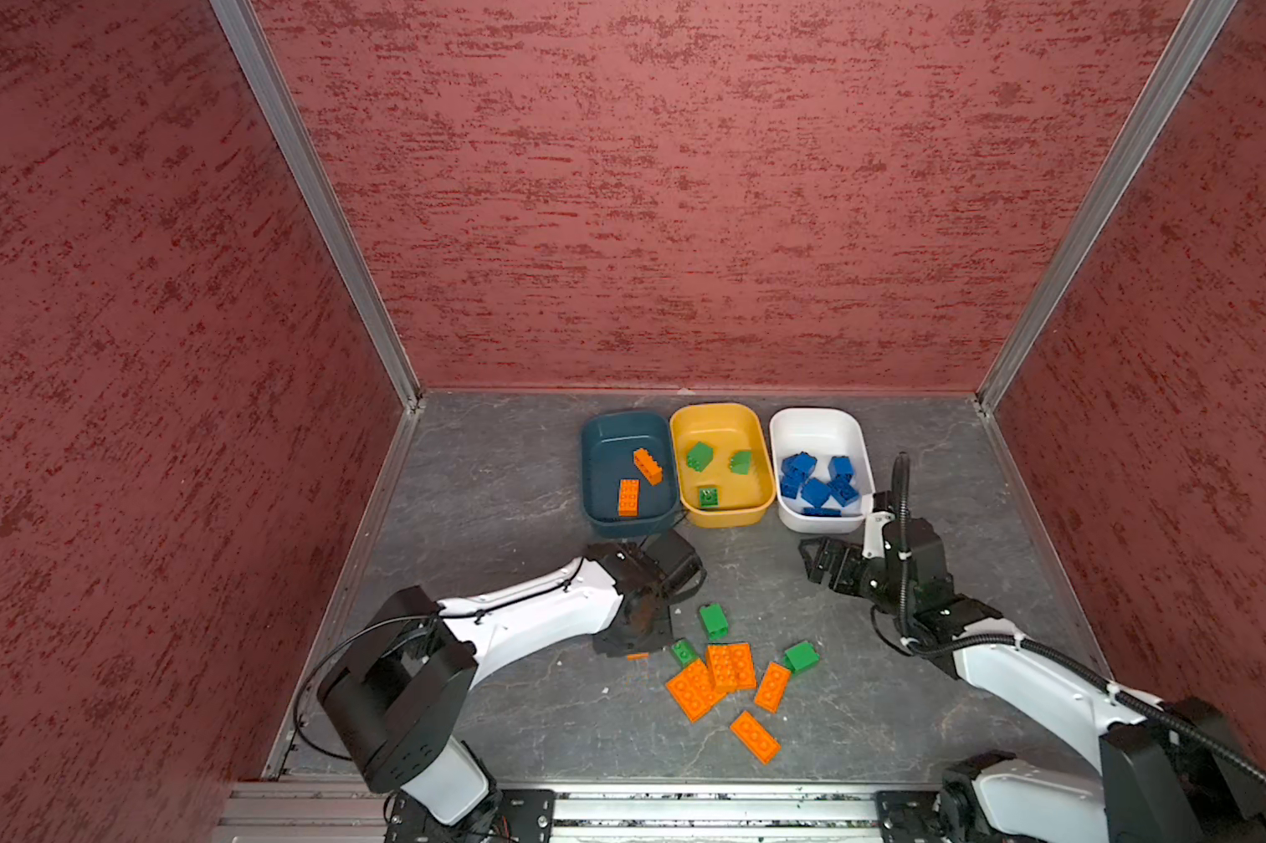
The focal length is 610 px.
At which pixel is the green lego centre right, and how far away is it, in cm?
(715, 622), 90.5 cm
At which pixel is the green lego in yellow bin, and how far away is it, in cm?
(700, 456), 111.7 cm
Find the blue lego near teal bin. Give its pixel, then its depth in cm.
(816, 493), 107.0 cm
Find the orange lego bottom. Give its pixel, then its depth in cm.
(746, 727), 83.1 cm
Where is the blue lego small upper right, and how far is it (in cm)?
(841, 467), 108.9 cm
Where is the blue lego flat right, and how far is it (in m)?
(791, 478), 1.066 m
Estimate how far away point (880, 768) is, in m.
0.807
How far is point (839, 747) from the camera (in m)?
0.823
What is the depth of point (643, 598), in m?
0.631
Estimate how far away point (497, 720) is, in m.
0.845
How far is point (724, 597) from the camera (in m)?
0.963
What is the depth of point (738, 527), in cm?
103.9
